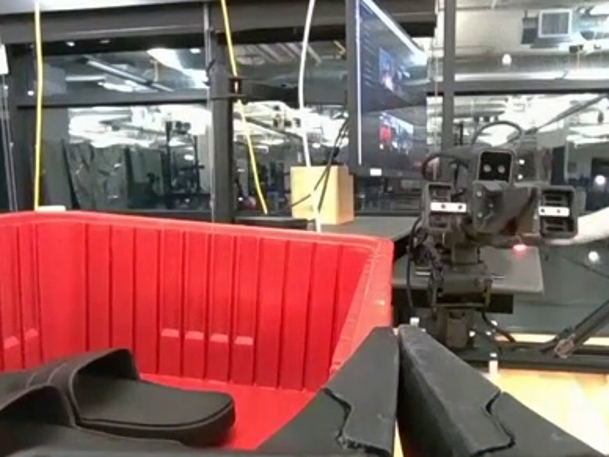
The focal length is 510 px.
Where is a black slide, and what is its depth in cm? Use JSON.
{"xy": [126, 405], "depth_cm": 51.3}
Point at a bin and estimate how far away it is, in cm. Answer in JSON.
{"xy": [244, 307], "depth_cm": 63.6}
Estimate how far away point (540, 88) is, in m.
3.645
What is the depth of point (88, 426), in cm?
48.2
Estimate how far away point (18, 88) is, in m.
4.250
